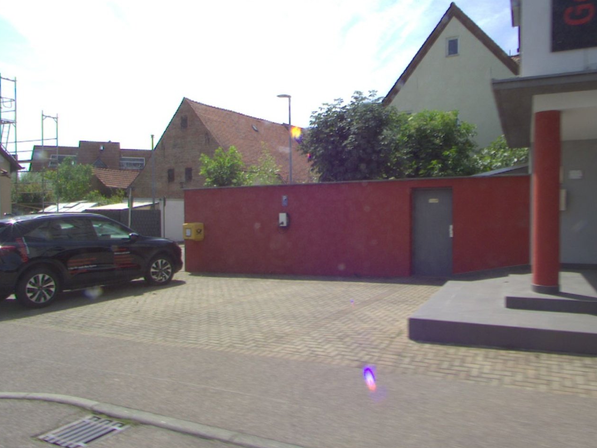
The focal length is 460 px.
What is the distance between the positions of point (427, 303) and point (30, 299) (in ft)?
22.6

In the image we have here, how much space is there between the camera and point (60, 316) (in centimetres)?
780

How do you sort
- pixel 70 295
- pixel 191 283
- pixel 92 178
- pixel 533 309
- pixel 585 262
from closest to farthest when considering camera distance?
pixel 533 309, pixel 585 262, pixel 70 295, pixel 191 283, pixel 92 178

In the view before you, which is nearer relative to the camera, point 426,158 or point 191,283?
point 191,283

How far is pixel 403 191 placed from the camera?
1016 centimetres

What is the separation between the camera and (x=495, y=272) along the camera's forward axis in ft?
29.8

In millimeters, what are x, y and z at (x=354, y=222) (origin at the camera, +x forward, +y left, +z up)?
(10862, -1334, 27)

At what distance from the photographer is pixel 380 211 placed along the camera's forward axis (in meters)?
10.5

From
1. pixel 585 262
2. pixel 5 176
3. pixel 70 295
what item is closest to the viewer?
pixel 585 262

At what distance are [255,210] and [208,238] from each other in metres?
1.90

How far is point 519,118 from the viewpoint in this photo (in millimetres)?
7189

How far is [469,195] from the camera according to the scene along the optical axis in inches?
368

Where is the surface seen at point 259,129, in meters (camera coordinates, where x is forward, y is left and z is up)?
(41.60, 3.39, 8.11)

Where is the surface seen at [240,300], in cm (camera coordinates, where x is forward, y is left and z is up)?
(860, 105, -134)

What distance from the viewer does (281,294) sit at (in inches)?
351

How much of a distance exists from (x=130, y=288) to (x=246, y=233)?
133 inches

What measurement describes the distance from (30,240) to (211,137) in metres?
26.8

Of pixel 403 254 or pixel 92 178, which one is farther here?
pixel 92 178

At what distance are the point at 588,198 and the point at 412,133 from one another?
898 cm

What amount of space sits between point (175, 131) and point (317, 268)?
28.4 m

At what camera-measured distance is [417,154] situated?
16.7 m

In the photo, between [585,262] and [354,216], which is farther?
[354,216]

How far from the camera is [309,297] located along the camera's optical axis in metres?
8.51
